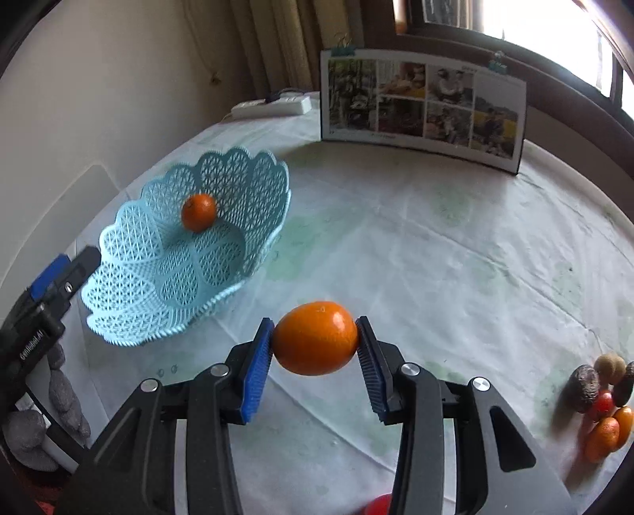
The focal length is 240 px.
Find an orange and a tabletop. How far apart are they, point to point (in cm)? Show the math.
Orange: pixel (315, 338), depth ≈ 9.7 cm
Tabletop: pixel (436, 246), depth ≈ 18.8 cm
Gap in the image plane ≈ 11.2 cm
Depth gap = 18.8 − 9.7 = 9.1 cm
Straight-line distance = √(gap in the image plane² + depth gap²) = √(11.2² + 9.1²) = 14.4 cm
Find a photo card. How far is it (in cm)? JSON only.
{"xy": [424, 107], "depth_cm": 24.8}
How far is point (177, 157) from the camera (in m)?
0.400
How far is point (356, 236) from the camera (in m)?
0.207
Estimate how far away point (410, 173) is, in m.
0.255
